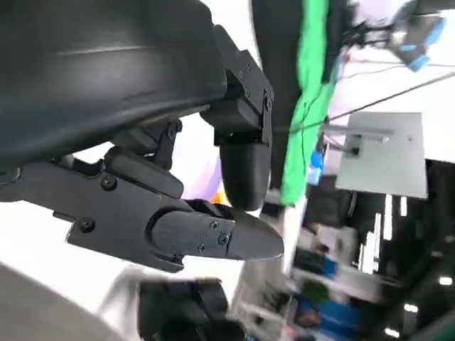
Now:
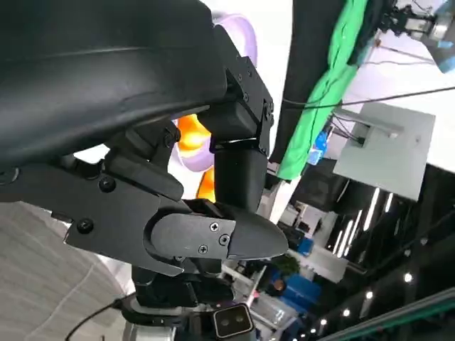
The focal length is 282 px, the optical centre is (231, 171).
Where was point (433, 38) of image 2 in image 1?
[393, 44]
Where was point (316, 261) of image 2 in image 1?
[344, 282]
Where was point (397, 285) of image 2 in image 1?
[436, 291]
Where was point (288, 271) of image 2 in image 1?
[318, 299]
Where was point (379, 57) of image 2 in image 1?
[351, 71]
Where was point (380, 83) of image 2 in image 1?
[360, 93]
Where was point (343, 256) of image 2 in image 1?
[375, 272]
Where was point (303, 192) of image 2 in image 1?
[312, 213]
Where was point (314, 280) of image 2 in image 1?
[348, 304]
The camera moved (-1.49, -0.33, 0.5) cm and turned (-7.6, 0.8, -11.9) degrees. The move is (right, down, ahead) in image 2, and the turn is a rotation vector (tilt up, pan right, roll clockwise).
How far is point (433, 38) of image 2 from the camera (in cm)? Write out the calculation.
Match in image 1: (393, 44)
Lens distortion: small
Corrected for the turn = (393, 44) rotated by (7.6, -0.8, 11.9) degrees = (426, 37)
Parallax in x = 426 − 433 = -7 px, too small to triangulate
Depth ≈ 82.7 cm
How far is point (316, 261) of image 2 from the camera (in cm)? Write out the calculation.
Match in image 1: (344, 282)
Lens distortion: small
Corrected for the turn = (344, 282) rotated by (7.6, -0.8, 11.9) degrees = (314, 260)
Parallax in x = 314 − 316 = -2 px, too small to triangulate
Depth ≈ 432.6 cm
